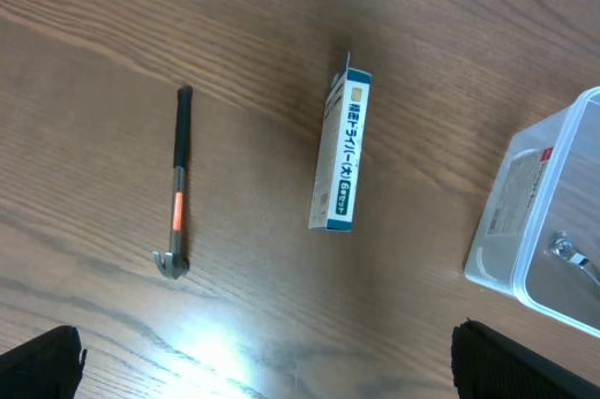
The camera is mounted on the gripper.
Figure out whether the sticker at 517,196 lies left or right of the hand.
Right

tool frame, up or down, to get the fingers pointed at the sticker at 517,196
Down

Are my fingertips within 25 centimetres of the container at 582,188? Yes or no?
No

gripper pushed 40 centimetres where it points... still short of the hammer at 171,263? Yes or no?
No

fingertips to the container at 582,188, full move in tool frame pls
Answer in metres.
Right: 0.327 metres; down: 0.080 metres; forward: 0.286 metres

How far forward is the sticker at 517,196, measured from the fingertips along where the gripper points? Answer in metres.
Roughly 0.234 metres

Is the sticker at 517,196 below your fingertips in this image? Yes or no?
No

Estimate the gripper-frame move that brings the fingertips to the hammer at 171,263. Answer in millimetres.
Left: 83 millimetres; down: 113 millimetres; forward: 198 millimetres

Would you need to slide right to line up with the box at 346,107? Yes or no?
Yes

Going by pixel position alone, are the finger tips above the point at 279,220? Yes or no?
No

